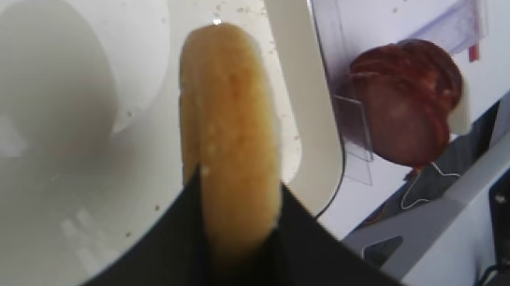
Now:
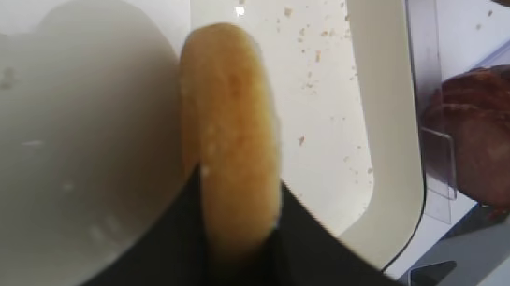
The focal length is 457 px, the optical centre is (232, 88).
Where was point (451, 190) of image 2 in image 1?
[368, 152]
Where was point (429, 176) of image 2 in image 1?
[347, 140]
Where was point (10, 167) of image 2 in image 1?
out of view
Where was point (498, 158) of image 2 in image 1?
[397, 117]
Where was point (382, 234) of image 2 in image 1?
[307, 194]
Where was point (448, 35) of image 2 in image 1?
[365, 16]
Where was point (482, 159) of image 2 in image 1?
[385, 119]
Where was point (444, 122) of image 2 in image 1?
[354, 90]
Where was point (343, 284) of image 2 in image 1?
on the gripper
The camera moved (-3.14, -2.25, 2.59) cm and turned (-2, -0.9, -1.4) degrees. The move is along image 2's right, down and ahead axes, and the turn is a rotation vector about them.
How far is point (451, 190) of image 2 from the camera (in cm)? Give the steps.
In image 1: (368, 152)
Lens distortion: small
With the camera's turn undone = (368, 152) rotated by (2, 0.9, 1.4) degrees = (374, 139)
Parallax in x = 374 − 451 = -77 px
Pixels from centre = 374 − 232 = 142 px
Depth = (focal length × move right − pixels from centre × move ahead) ÷ parallax = (457 × (-3.14) − 142 × 2.59) ÷ (-77) = (-1434.98 − 367.78) ÷ (-77) = -1802.76 ÷ (-77) = 23.4 cm
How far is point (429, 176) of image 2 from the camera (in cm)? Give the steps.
In image 1: (347, 140)
Lens distortion: small
With the camera's turn undone = (347, 140) rotated by (2, 0.9, 1.4) degrees = (353, 127)
Parallax in x = 353 − 429 = -76 px
Pixels from centre = 353 − 232 = 121 px
Depth = (focal length × move right − pixels from centre × move ahead) ÷ parallax = (457 × (-3.14) − 121 × 2.59) ÷ (-76) = (-1434.98 − 313.39) ÷ (-76) = -1748.37 ÷ (-76) = 23.0 cm
